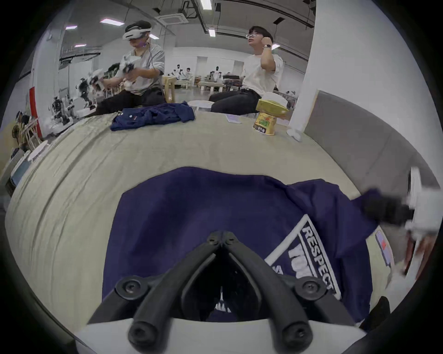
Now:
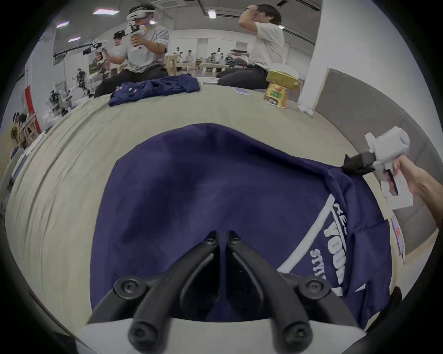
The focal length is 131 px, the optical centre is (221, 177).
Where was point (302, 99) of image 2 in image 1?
[292, 122]
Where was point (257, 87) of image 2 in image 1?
[250, 111]
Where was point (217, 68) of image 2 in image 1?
[214, 87]
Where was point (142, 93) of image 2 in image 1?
[141, 121]
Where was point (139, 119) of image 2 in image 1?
[140, 150]
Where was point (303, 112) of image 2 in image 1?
[291, 137]
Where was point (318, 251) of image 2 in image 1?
[279, 267]
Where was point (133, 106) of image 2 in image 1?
[133, 133]
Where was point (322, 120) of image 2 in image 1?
[309, 143]
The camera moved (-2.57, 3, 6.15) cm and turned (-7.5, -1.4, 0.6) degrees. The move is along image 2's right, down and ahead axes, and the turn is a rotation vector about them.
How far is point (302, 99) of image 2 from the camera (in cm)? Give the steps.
Same point in image 1: (292, 122)
Lens distortion: too large to triangulate
Depth by eye ≈ 105.6 cm
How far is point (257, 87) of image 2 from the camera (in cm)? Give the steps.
Same point in image 1: (250, 111)
Lens distortion: too large to triangulate
Depth by eye ≈ 85.9 cm
